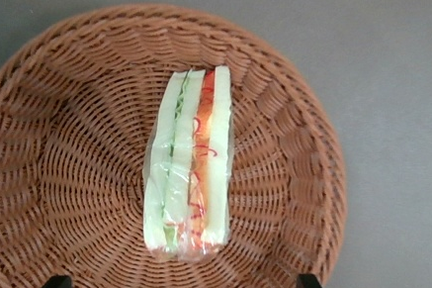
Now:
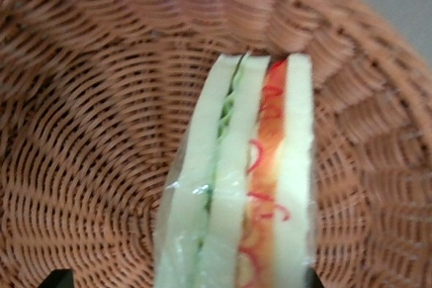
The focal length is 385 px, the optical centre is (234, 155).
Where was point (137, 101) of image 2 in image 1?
[125, 108]
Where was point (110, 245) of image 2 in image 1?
[117, 209]
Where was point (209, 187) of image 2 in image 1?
[171, 143]
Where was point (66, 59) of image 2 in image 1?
[76, 87]
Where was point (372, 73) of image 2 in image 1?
[262, 72]
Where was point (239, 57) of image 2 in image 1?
[186, 72]
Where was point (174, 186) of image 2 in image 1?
[151, 146]
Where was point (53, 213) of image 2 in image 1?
[76, 192]
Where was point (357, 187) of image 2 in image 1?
[275, 148]
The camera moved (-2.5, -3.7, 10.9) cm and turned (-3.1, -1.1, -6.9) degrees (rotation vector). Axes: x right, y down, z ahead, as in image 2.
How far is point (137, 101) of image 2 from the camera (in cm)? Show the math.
Match in image 1: (125, 108)
Lens distortion: small
Without the rotation = (125, 108) rotated by (3.1, 1.1, 6.9) degrees = (140, 75)
Disparity in y = 75 − 101 = -26 px
Pixels from centre = 75 − 155 = -80 px
Depth = (focal length × move down − pixels from centre × move ahead) / disparity = (385 × (-3.7) − (-80) × 10.9) / (-26) = (-1424.5 − (-872)) / (-26) = -552.5 / (-26) = 21.2 cm
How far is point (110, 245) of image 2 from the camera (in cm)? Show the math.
Match in image 1: (117, 209)
Lens distortion: small
Without the rotation = (117, 209) rotated by (3.1, 1.1, 6.9) degrees = (121, 174)
Disparity in y = 174 − 245 = -71 px
Pixels from centre = 174 − 155 = 19 px
Depth = (focal length × move down − pixels from centre × move ahead) / disparity = (385 × (-3.7) − 19 × 10.9) / (-71) = (-1424.5 − 207.1) / (-71) = -1631.6 / (-71) = 23.0 cm
